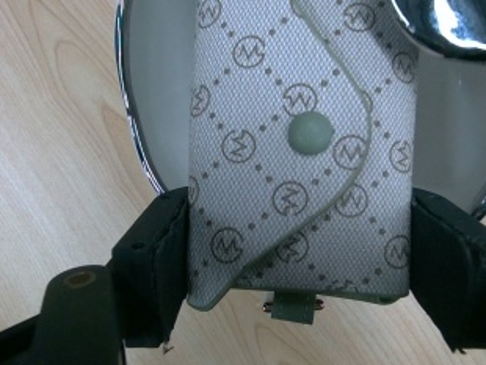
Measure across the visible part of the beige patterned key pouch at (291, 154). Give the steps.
Physical size ≈ 5.0 cm
Edges: (190, 153), (411, 156)
Size in pixels = √((411 - 190)² + (156 - 153)²) = 221 px
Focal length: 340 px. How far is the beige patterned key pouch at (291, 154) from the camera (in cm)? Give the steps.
Distance = focal length · physical size / size in pixels = 340 · 5.0 / 221 = 7.7 cm
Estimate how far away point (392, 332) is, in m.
0.203
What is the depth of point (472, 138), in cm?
9.9
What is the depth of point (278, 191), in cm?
7.3
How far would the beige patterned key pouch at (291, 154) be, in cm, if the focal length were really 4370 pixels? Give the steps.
Distance = focal length · physical size / size in pixels = 4370 · 5.0 / 221 = 98.9 cm
